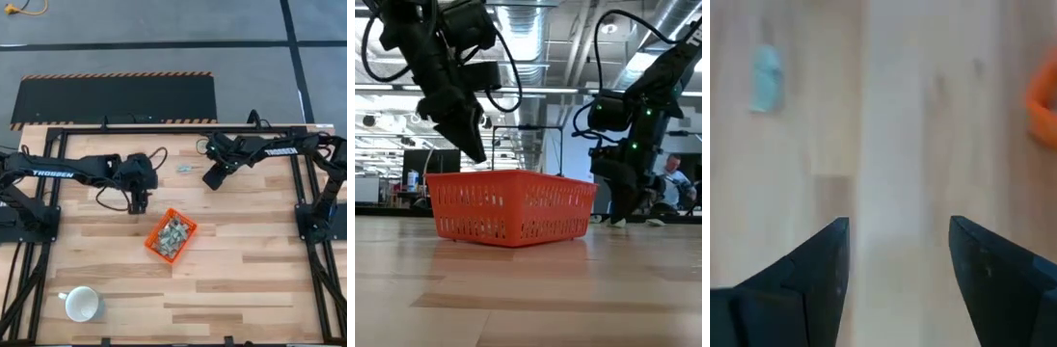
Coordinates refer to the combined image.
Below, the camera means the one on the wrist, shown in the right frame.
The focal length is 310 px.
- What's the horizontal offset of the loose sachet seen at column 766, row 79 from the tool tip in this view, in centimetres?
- 9.1 cm left
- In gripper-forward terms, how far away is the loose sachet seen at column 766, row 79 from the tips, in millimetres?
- 144 mm
